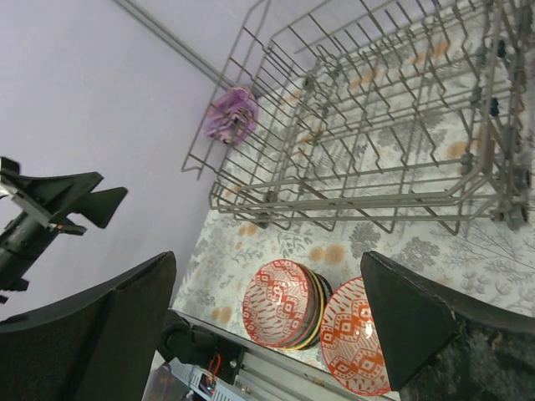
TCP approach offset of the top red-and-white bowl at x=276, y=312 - 110 millimetres
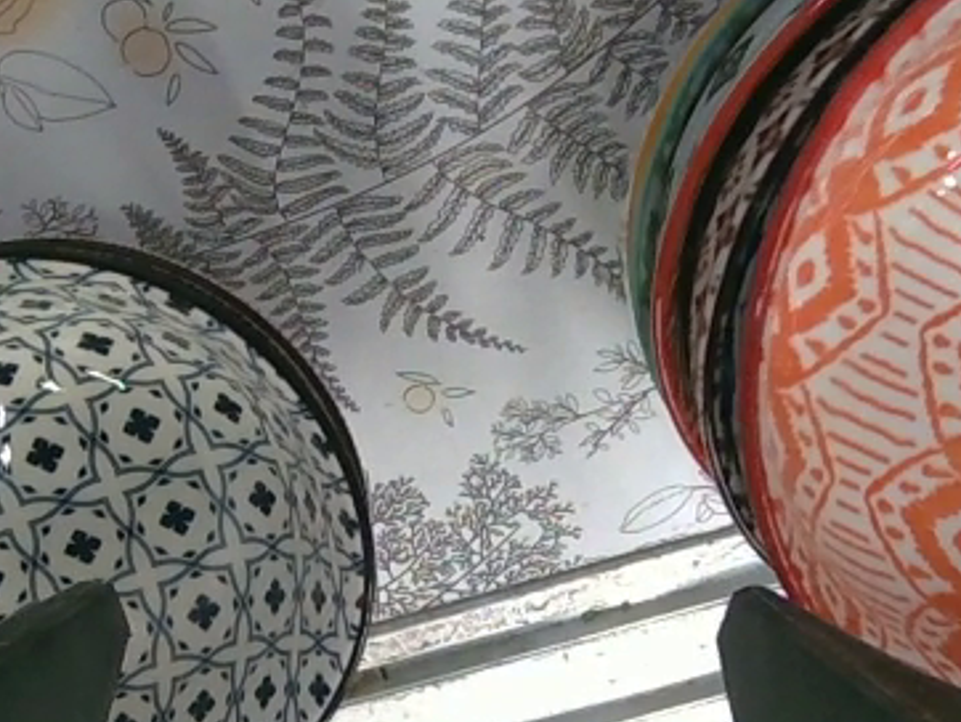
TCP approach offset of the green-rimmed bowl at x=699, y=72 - 73 millimetres
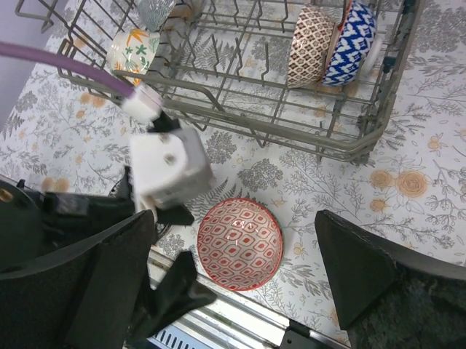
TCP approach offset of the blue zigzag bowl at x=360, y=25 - 273 millimetres
